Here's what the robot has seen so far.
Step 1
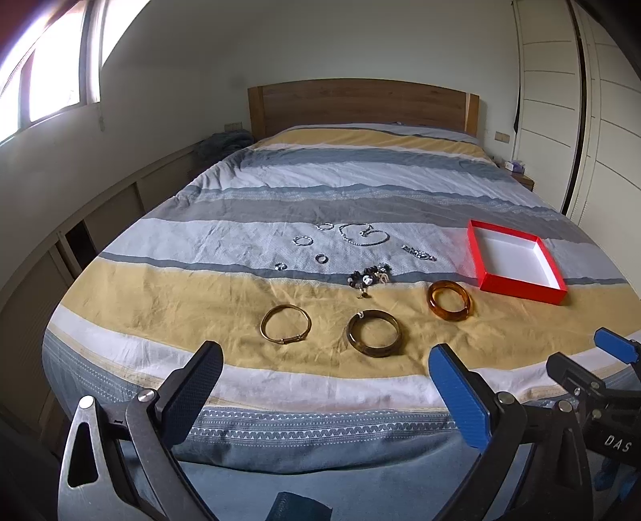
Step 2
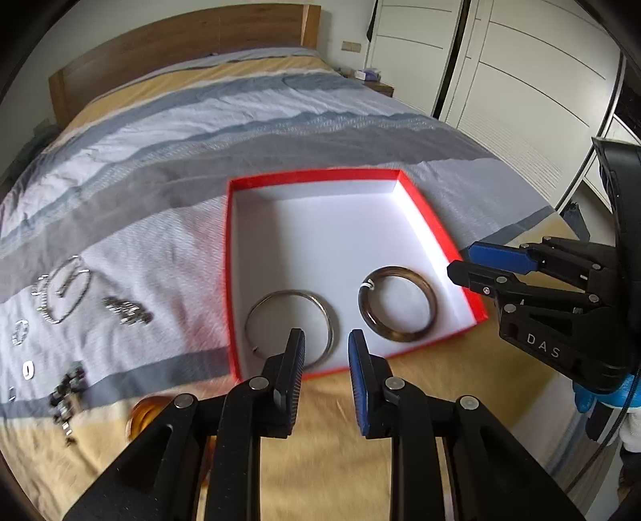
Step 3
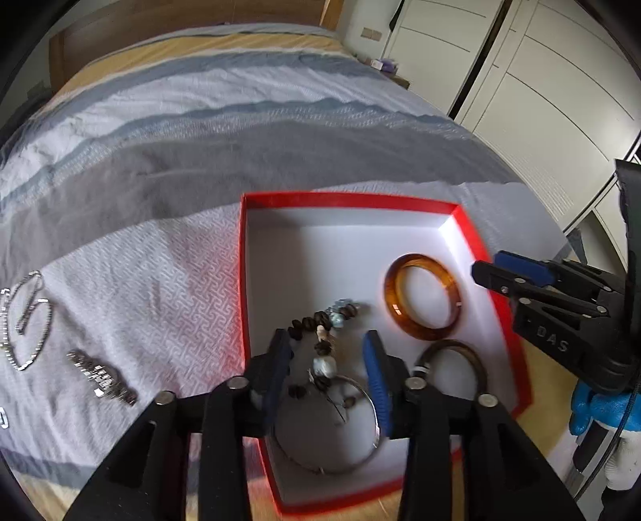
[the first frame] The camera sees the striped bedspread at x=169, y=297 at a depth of 37 cm.
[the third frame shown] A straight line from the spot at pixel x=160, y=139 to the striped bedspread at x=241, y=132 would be 11 cm long.
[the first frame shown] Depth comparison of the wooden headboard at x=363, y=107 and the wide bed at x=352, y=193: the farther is the wooden headboard.
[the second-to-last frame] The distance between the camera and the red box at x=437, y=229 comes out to 24 cm.
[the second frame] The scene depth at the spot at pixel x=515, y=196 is 38 cm.
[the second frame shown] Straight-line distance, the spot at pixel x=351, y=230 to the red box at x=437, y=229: 9 cm.
